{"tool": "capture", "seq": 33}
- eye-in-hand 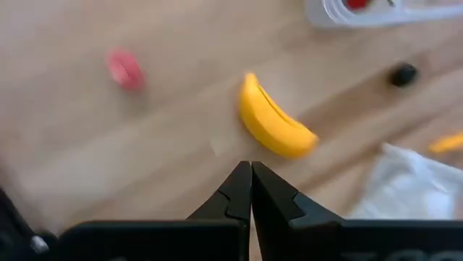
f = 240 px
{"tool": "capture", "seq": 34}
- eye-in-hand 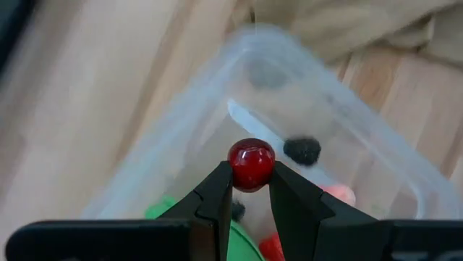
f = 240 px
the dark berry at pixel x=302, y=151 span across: 2.7 cm
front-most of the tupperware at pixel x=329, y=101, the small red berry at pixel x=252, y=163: the small red berry
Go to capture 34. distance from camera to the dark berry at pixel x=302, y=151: 17.4 cm
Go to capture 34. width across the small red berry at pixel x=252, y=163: 1.8 cm
